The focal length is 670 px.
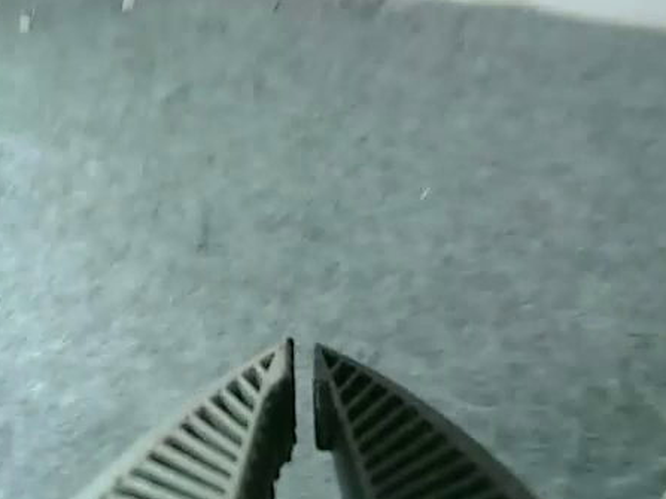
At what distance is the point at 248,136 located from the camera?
0.317 meters

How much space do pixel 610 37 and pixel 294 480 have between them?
0.853 feet

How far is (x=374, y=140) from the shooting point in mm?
308

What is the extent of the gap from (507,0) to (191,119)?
0.178 meters

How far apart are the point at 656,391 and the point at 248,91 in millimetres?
224

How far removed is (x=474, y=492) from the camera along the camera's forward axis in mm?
90

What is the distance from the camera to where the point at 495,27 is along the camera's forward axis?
341mm

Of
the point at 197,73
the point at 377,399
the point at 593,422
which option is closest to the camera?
the point at 377,399

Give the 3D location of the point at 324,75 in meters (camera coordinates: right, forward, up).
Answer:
(-0.004, 0.331, 0.085)

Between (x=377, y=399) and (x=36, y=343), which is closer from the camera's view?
(x=377, y=399)

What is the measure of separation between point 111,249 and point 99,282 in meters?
0.016

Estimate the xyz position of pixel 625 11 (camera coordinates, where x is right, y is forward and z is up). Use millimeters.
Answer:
(155, 350, 126)

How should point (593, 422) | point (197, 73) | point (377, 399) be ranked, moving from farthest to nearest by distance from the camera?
point (197, 73) → point (593, 422) → point (377, 399)

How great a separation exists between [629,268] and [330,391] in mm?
188

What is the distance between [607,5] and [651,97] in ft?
0.237

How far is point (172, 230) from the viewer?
0.981ft

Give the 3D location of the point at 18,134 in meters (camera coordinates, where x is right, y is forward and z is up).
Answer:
(-0.152, 0.336, 0.055)

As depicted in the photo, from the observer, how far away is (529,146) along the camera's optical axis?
0.979 feet

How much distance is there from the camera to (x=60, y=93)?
1.128 ft

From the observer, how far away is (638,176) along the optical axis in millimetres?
286

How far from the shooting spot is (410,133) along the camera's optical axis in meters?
0.308
